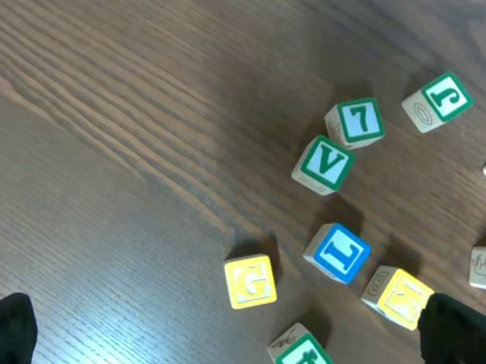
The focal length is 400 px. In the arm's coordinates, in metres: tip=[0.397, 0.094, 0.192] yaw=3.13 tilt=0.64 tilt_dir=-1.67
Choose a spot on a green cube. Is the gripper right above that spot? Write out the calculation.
Green cube: pixel (302, 358)
Spot straight below the gripper: (206, 270)
Gap right in the picture ≈ 0.063 m
Gap up in the picture ≈ -0.053 m
Picture right, in the arm's axes = (cos(yaw), sin(yaw)) = (cos(3.13), sin(3.13)) = (-1.000, 0.012)
Picture up, in the arm's axes = (-sin(yaw), cos(yaw)) = (-0.012, -1.000)
Move = gap right * picture right + gap up * picture up = 0.063 * (-1.000, 0.012) + (-0.053) * (-0.012, -1.000) = (-0.062, 0.054) m
New position = tip + move = (0.397, 0.094) + (-0.062, 0.054) = (0.335, 0.148) m
Distance to move = sqrt((-0.062)^2 + 0.054^2) = 0.082 m
Lined up (within 0.02 m)? 0.082 >= 0.02, so no
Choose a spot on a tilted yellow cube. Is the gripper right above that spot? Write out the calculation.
Tilted yellow cube: pixel (399, 297)
Spot straight below the gripper: (206, 270)
Gap right in the picture ≈ 0.128 m
Gap up in the picture ≈ -0.015 m
Picture right, in the arm's axes = (cos(yaw), sin(yaw)) = (cos(3.13), sin(3.13)) = (-1.000, 0.012)
Picture up, in the arm's axes = (-sin(yaw), cos(yaw)) = (-0.012, -1.000)
Move = gap right * picture right + gap up * picture up = 0.128 * (-1.000, 0.012) + (-0.015) * (-0.012, -1.000) = (-0.128, 0.017) m
New position = tip + move = (0.397, 0.094) + (-0.128, 0.017) = (0.269, 0.111) m
Distance to move = sqrt((-0.128)^2 + 0.017^2) = 0.129 m
Lined up (within 0.02 m)? 0.129 >= 0.02, so no
